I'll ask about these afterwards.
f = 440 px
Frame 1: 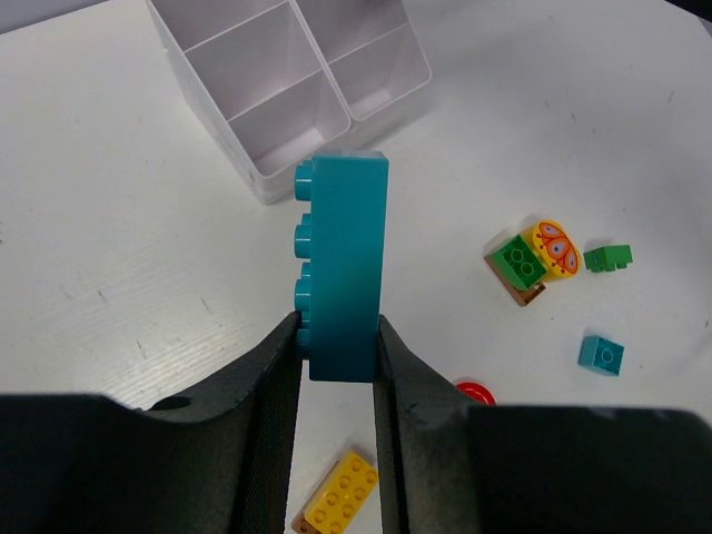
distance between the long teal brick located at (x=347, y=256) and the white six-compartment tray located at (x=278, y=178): 0.267 m
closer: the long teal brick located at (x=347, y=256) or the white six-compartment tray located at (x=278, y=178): The long teal brick
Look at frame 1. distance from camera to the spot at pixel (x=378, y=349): 0.116 m
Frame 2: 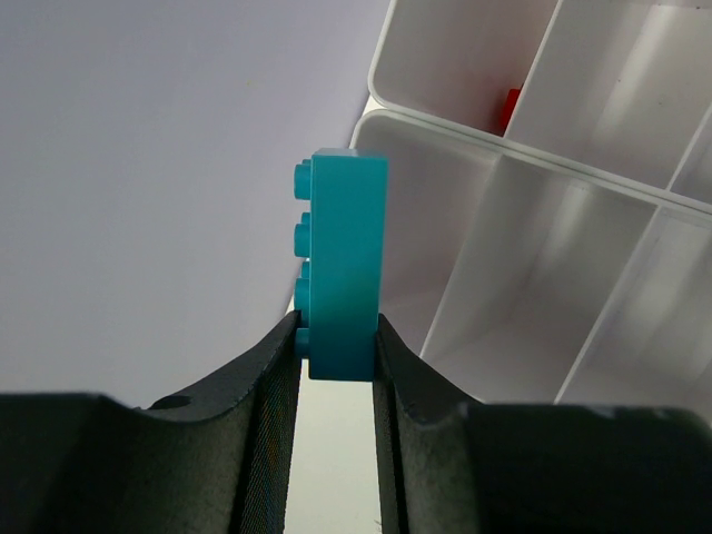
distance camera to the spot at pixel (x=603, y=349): 0.235 m
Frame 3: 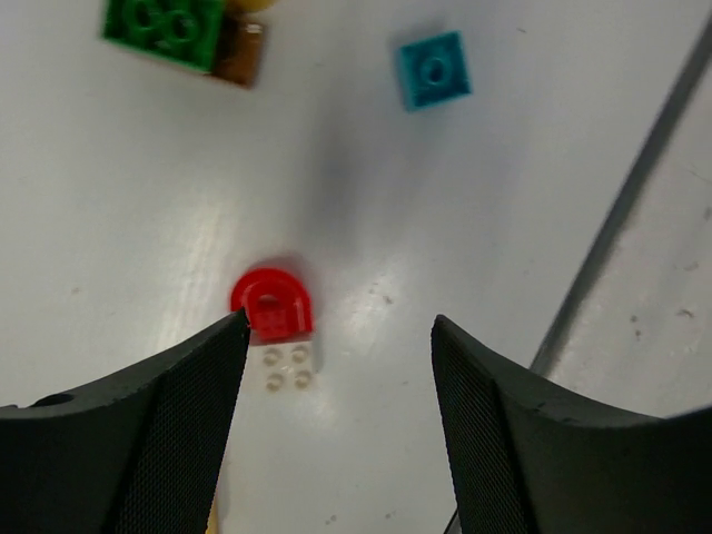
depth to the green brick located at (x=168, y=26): 0.190 m
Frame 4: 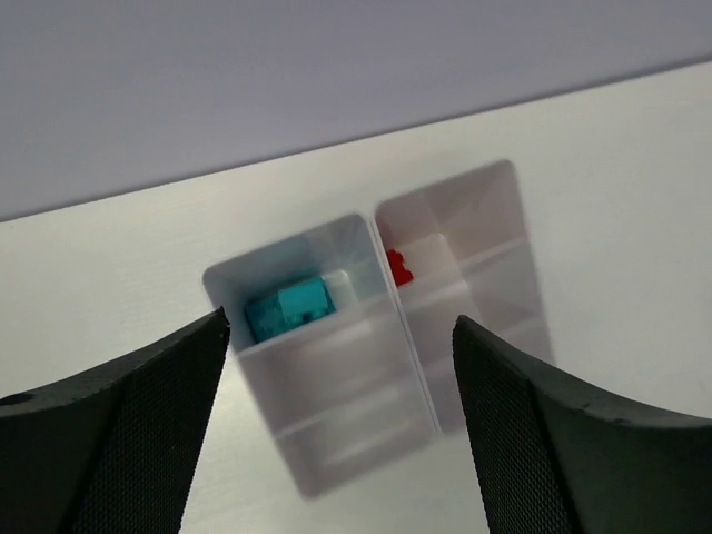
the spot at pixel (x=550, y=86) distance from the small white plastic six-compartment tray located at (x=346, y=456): 0.380 m
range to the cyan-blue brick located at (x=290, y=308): 0.301 m
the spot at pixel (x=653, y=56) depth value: 0.412 m
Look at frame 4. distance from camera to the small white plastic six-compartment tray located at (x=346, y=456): 0.336 m
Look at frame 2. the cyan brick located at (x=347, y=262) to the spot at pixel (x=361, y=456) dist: 0.282 m
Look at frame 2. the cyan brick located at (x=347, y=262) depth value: 0.114 m
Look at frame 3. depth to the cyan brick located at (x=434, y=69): 0.217 m
